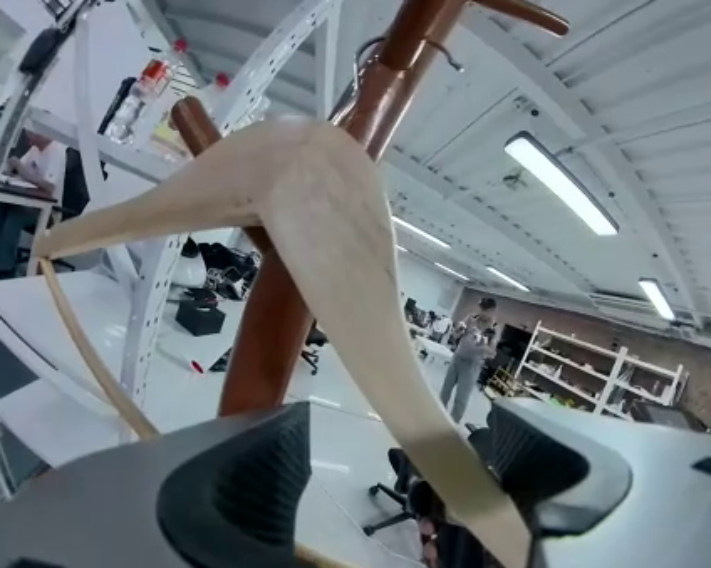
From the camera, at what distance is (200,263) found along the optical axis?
95.1 cm

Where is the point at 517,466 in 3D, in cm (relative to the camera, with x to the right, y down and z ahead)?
(6.0, 7.2, 7.2)

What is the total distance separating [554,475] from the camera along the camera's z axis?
0.05 metres

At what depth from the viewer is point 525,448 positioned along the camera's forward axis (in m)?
0.07

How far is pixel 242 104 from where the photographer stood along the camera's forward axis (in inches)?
12.08

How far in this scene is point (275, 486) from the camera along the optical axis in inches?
3.28

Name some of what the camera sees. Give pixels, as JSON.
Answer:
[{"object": "pale wooden clothes hanger", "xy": [322, 220]}, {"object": "brown coat rack", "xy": [425, 10]}]

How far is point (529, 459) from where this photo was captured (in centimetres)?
6.6

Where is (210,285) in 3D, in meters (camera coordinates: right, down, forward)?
(-0.669, 0.006, 1.127)

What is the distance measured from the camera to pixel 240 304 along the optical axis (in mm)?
1207

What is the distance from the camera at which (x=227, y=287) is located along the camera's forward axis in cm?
116.4
